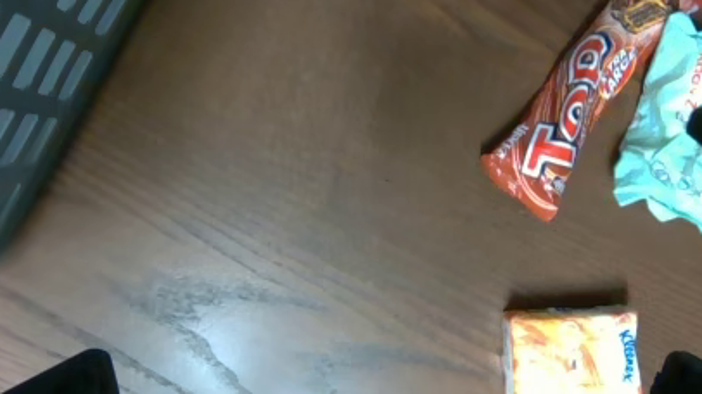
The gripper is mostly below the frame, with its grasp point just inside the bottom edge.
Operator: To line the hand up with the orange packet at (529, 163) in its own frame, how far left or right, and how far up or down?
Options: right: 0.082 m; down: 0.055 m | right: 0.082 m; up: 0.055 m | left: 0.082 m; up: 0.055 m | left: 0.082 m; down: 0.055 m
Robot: right: 0.082 m; down: 0.055 m
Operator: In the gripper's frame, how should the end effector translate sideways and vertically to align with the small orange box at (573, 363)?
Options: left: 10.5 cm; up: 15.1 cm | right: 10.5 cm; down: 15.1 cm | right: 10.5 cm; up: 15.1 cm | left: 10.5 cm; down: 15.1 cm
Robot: right: 10.5 cm; down: 15.1 cm
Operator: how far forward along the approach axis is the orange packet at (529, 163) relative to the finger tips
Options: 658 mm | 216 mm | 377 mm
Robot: 216 mm
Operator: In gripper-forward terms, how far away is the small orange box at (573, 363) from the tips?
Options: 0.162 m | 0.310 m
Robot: 0.162 m
